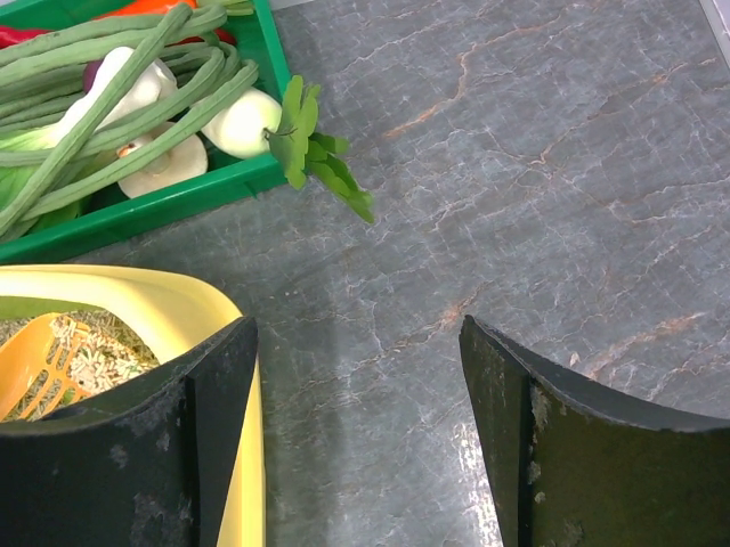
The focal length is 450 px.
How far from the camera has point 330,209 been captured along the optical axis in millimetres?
386

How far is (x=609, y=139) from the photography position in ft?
1.214

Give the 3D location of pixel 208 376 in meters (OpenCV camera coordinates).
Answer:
(-0.036, 0.024, 0.102)

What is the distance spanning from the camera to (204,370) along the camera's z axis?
10.1 cm

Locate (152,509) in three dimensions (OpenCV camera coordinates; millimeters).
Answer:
(-36, 40, 75)

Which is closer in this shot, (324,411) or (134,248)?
(324,411)

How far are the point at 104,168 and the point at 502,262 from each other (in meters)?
0.314

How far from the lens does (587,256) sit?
0.350 metres

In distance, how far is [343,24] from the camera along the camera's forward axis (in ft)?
1.418

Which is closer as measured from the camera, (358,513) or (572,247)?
(358,513)

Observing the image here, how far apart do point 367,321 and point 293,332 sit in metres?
0.061

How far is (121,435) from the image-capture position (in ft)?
0.215

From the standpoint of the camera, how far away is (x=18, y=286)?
0.236 metres

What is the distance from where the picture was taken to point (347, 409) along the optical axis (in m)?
0.345

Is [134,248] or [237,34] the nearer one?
[134,248]

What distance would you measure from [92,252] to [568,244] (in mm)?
414

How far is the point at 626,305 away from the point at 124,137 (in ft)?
1.273
